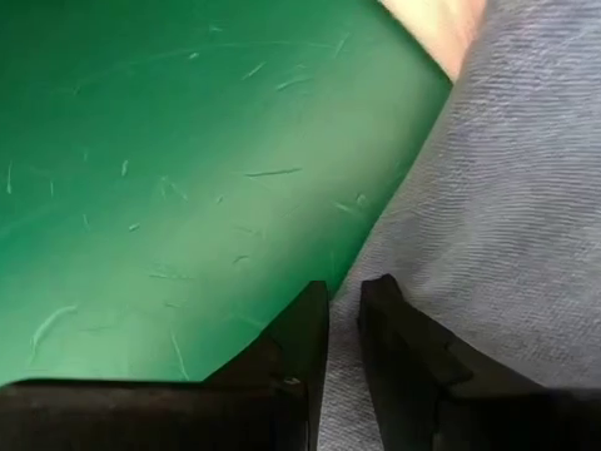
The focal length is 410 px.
Can you tell me whether the spot at (453, 425) or the spot at (341, 49) is closer to the camera? The spot at (453, 425)
how far is the spot at (341, 49) from the spot at (103, 279) in real life Around 9.3 centimeters
Guess how far the spot at (169, 149) is from the lens. Around 11.4 centimeters
Estimate how far from the lens the spot at (63, 38) is. Around 11.6 centimeters
